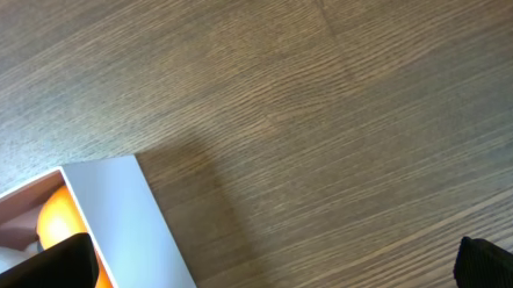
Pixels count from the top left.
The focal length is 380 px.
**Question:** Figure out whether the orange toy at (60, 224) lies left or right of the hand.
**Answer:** left

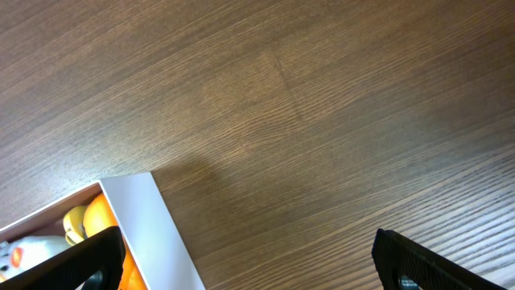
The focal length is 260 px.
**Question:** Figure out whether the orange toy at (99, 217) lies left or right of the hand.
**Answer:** left

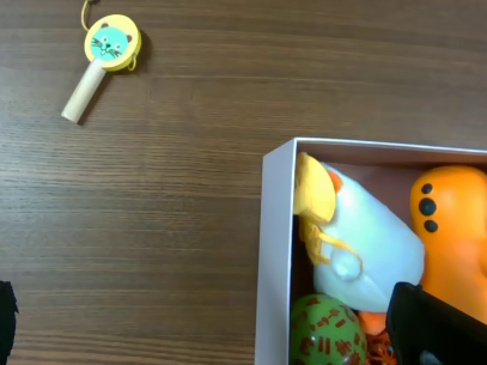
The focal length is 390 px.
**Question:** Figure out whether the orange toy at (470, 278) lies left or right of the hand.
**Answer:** right

